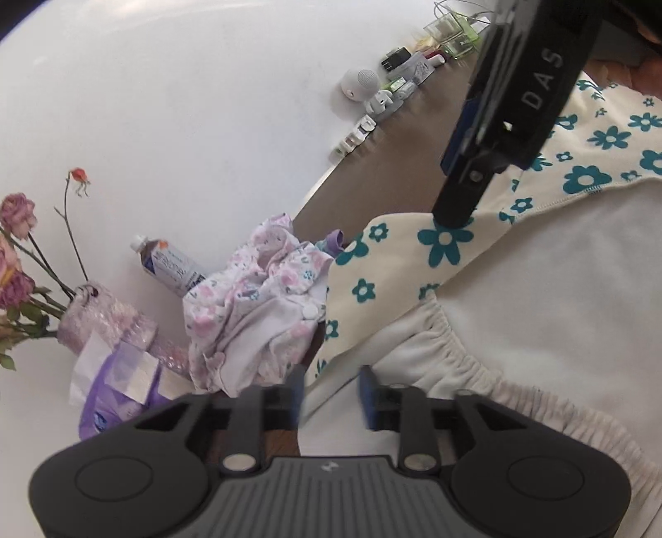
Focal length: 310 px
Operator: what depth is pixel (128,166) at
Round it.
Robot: Around 43 centimetres.
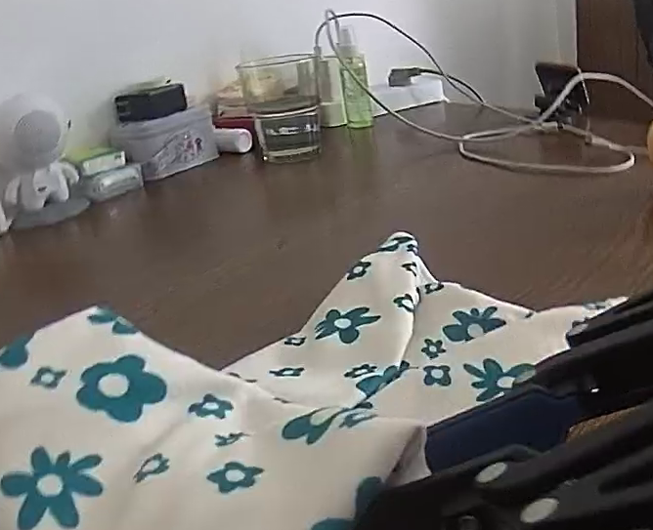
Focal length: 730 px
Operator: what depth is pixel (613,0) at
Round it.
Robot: Around 128 centimetres.
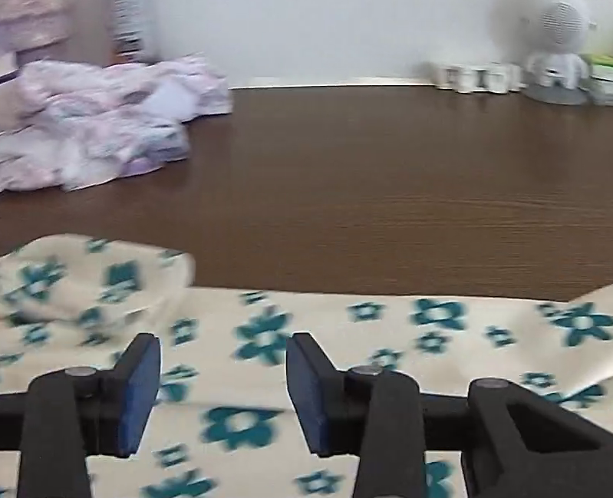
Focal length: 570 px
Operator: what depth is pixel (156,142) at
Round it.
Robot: Around 49 centimetres.
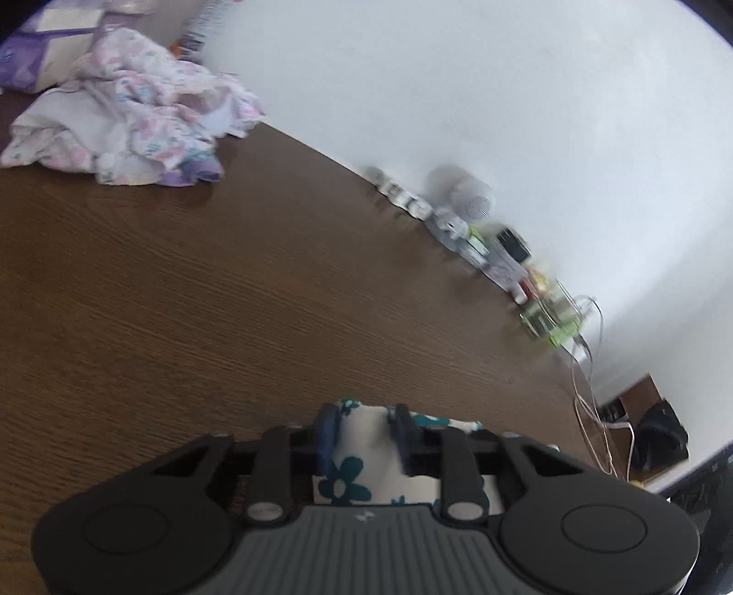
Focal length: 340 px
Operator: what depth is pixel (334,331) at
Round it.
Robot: Around 25 centimetres.
